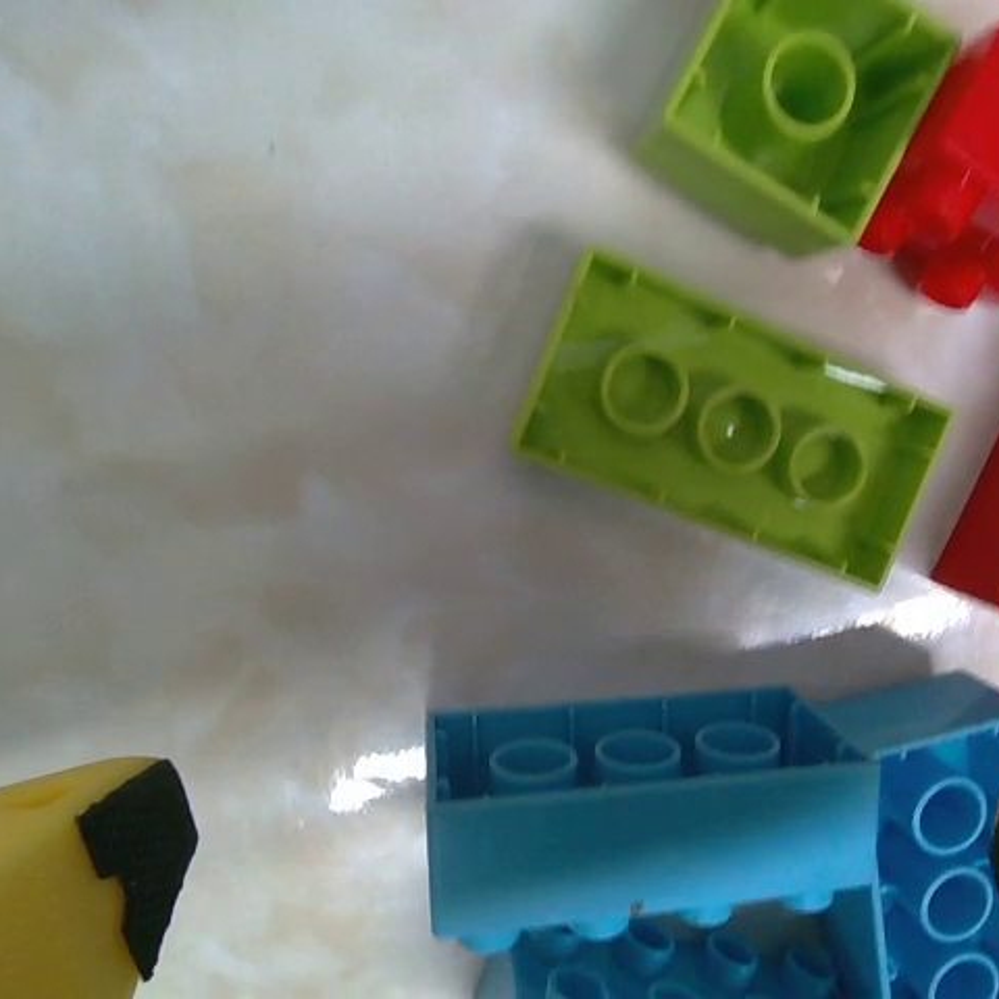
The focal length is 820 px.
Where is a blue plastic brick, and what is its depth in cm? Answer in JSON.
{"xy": [602, 812], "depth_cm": 11.4}
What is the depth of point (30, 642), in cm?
12.2
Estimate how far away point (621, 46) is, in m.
0.125
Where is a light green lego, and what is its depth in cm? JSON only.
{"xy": [671, 400], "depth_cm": 12.3}
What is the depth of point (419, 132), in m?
0.121
